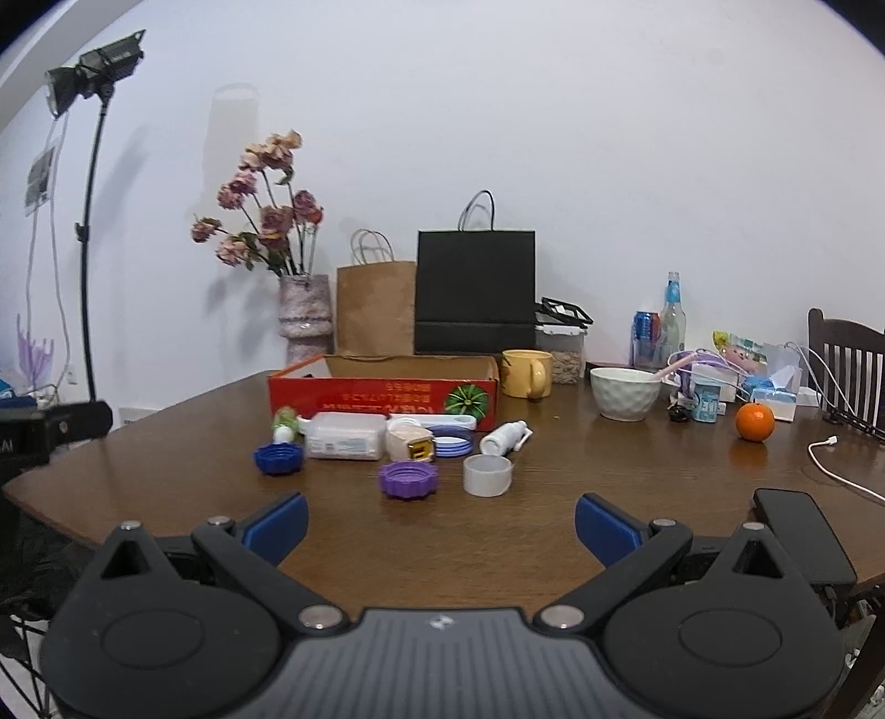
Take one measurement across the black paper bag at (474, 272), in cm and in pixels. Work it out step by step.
Physical size ≈ 24.8 cm
Edges: (416, 272), (534, 272)
Size in the image = 534 - 416 = 118 px
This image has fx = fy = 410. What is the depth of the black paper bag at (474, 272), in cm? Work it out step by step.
Depth = focal length × physical size / size in the image = 410 × 24.8 / 118 = 86.2 cm
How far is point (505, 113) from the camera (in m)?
0.82
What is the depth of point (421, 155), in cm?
87.5
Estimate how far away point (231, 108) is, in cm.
89.3
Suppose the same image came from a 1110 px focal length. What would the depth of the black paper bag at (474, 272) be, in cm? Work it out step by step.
Depth = focal length × physical size / size in the image = 1110 × 24.8 / 118 = 233.3 cm
